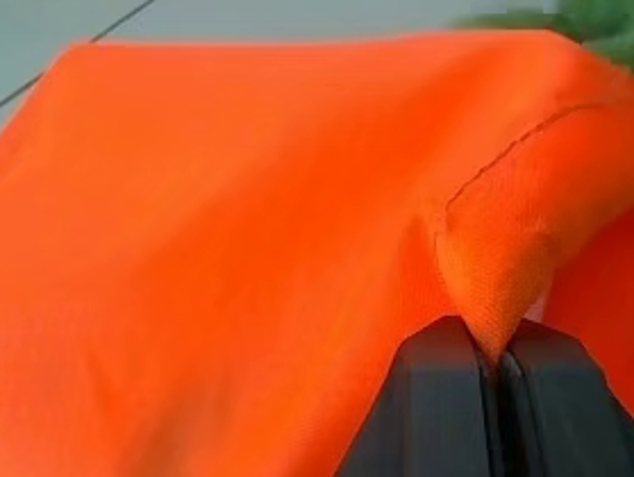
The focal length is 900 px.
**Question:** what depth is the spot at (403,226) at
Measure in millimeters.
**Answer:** 115 millimeters

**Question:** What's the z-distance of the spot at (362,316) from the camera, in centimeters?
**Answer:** 11.1 centimeters

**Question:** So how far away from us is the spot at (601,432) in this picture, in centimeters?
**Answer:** 6.9 centimeters

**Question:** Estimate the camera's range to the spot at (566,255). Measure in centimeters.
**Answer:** 10.0 centimeters

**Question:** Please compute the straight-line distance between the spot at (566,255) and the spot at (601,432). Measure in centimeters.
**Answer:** 3.4 centimeters

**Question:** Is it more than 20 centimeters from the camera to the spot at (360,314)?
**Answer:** No

